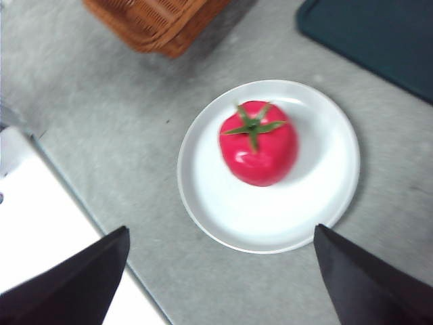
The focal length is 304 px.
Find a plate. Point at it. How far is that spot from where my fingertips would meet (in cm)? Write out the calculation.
Where the fingertips would meet: at (224, 234), depth ~ 12.3 cm
Plate: at (317, 203), depth ~ 29.7 cm
Ahead = object depth - fingertip depth = 29.7 - 12.3 = 17.4 cm
Right of the fingertips ~ 9.3 cm
Down from the fingertips ~ 1.1 cm
Straight-line distance = sqrt(ahead**2 + right**2 + down**2) = sqrt(17.4**2 + 9.3**2 + 1.1**2) = 19.8 cm
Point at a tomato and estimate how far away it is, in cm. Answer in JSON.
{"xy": [259, 142], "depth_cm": 27.7}
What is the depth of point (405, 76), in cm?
30.3
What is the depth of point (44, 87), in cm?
49.4
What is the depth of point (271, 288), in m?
0.292
